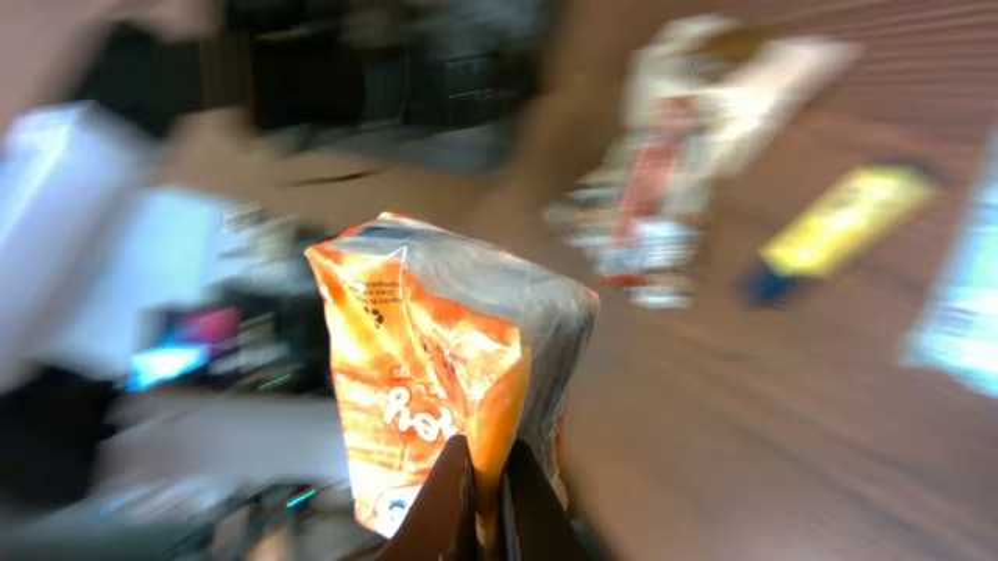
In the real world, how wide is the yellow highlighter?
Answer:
4.2 cm.
